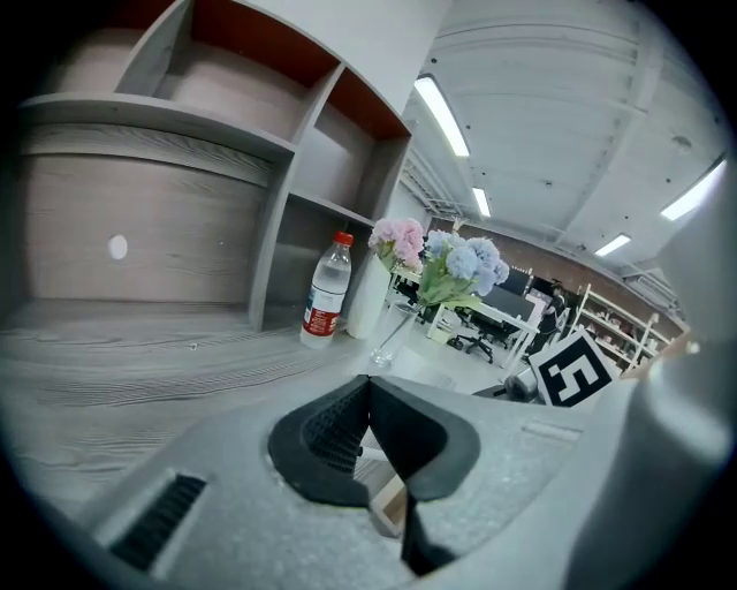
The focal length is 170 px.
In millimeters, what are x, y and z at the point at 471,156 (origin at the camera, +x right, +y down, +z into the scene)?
(1668, -2222, 2146)

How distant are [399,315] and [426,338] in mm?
2283

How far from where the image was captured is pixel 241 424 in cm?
14.3

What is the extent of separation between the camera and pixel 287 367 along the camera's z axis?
0.257m

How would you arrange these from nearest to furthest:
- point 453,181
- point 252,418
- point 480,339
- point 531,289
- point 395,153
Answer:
point 252,418
point 395,153
point 531,289
point 480,339
point 453,181

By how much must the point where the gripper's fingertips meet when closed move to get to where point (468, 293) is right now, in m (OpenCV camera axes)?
(0.150, -0.053, 0.145)

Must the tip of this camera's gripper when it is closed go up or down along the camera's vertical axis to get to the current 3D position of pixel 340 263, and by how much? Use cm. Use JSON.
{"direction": "up", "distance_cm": 10.4}

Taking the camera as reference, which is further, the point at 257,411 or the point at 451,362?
the point at 451,362

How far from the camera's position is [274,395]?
199mm

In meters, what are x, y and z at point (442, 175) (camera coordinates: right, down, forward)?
(1.566, -2.482, 3.113)

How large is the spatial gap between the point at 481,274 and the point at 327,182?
1.354 ft

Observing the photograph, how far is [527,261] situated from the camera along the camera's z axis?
3602mm

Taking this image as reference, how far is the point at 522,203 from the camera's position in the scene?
2630mm

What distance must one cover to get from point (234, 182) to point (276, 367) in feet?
1.185

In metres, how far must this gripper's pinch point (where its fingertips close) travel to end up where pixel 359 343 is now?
0.300

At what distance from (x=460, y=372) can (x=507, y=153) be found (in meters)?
3.064

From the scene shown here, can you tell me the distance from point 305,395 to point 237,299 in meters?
0.302

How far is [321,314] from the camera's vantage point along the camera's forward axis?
0.989ft

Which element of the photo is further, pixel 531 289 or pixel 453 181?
pixel 453 181

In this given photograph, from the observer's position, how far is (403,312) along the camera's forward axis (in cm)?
33.8

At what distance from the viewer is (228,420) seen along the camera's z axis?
13.9cm

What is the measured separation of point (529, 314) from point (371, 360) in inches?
90.21

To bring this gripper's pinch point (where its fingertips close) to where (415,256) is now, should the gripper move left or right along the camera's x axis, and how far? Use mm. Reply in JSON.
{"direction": "right", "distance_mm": 90}

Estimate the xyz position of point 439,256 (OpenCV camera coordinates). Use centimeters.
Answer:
(10.1, -5.2, 23.7)

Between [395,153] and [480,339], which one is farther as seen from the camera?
[480,339]

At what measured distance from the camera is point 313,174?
0.367 meters

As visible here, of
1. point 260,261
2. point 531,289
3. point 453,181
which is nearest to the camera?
point 260,261
